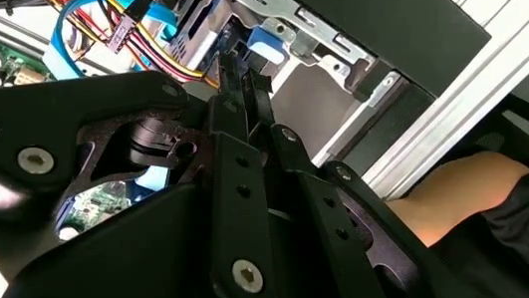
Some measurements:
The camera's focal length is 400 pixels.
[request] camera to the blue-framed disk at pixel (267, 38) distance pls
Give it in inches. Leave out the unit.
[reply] 6.9
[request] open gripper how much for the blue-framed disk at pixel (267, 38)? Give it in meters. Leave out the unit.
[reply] 0.011
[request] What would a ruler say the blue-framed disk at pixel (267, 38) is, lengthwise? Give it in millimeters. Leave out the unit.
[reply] 19
